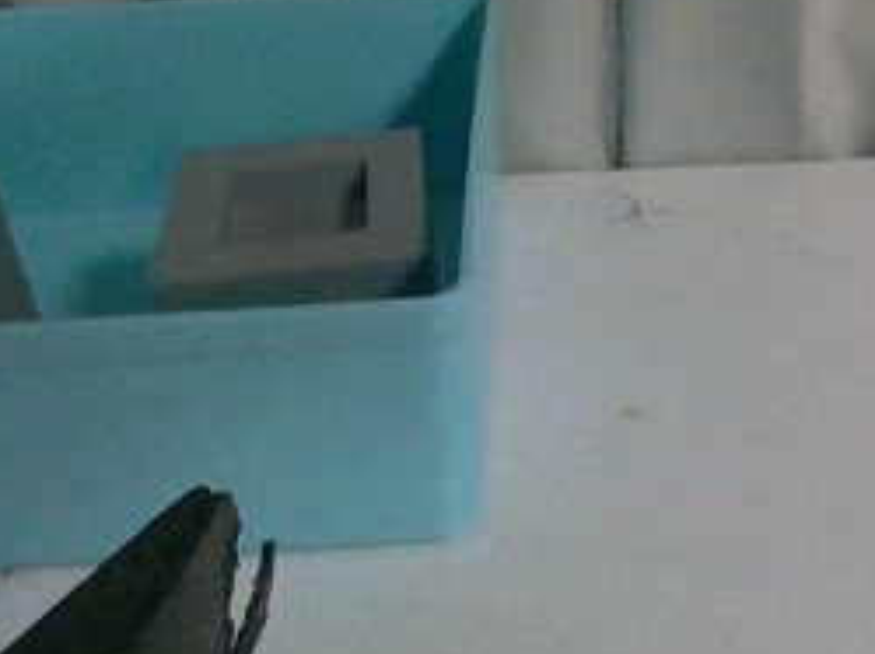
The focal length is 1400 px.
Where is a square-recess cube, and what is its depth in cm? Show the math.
Pixel: (267, 222)
Endpoints: (165, 230), (426, 211)
Span in the image = √((426 − 165)² + (230 − 211)²) = 262 px
True span ≈ 8.8 cm
Depth = focal length × true span / span in the image = 1400 × 8.8 / 262 = 47.0 cm
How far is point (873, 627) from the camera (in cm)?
42.4
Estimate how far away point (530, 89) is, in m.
0.636
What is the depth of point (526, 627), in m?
0.427
